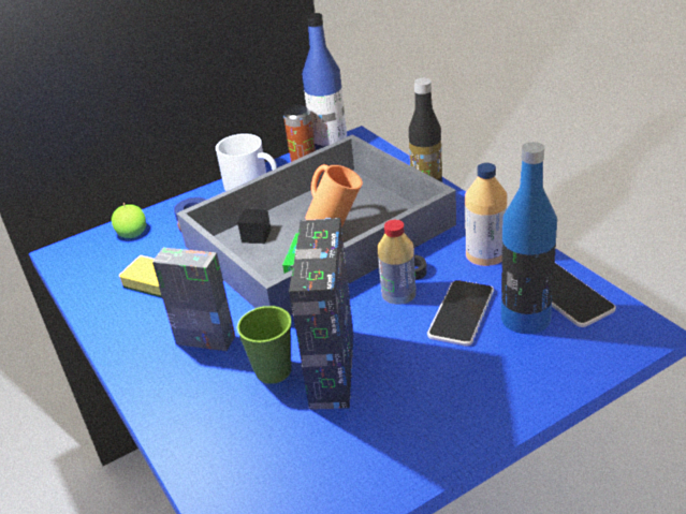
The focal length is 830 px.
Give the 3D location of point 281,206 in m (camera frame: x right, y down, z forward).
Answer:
(-0.119, -0.098, 1.616)

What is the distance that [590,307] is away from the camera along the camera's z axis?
50.63 inches

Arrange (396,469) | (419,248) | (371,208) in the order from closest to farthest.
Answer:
(396,469), (419,248), (371,208)

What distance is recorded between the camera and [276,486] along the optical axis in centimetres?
107.7

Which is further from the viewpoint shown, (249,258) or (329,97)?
(329,97)

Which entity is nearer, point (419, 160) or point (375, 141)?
point (419, 160)

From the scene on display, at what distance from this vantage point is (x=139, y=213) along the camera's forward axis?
61.33 inches

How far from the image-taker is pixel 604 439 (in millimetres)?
2071

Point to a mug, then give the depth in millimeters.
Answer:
(333, 193), 1427 millimeters

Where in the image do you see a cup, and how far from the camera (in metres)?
(271, 352), 1.183 metres

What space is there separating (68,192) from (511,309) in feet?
3.260

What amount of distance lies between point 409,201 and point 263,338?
474 millimetres

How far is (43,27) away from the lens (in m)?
1.569

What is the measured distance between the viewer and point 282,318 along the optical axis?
4.012 ft

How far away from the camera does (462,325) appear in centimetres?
128.1

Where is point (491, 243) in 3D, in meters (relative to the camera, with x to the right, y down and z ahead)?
(0.245, -0.023, 1.380)

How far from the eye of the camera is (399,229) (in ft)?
4.200

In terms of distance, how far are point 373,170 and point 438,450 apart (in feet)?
2.279

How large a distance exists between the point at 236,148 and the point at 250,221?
10.21 inches

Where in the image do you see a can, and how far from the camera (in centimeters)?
[298, 131], 164.8 centimeters

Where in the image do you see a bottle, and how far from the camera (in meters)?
[485,217], 1.350 meters
